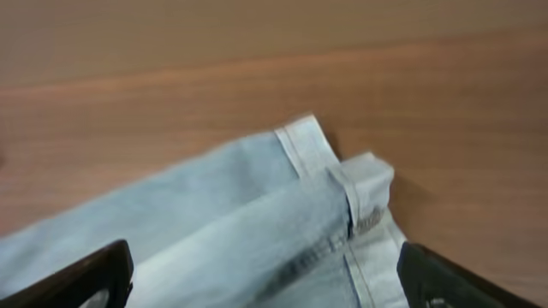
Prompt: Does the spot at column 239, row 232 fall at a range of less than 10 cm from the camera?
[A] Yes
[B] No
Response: B

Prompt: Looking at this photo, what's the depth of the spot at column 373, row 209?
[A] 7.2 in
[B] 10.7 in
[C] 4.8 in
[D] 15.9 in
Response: A

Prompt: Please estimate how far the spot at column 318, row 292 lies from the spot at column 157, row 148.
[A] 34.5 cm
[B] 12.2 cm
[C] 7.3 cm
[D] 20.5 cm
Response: D

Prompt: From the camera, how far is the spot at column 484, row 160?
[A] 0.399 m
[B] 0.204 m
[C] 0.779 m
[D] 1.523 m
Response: B

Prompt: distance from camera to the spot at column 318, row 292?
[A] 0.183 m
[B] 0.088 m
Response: A

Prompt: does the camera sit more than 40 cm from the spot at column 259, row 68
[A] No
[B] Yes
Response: A

